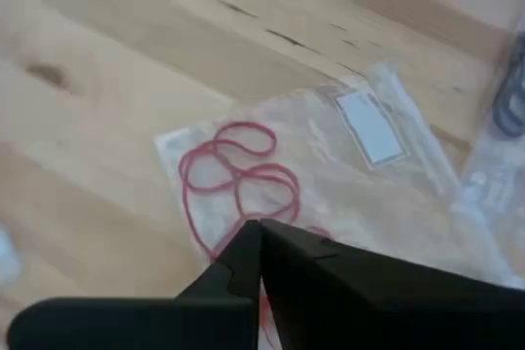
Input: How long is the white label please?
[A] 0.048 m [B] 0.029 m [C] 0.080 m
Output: A
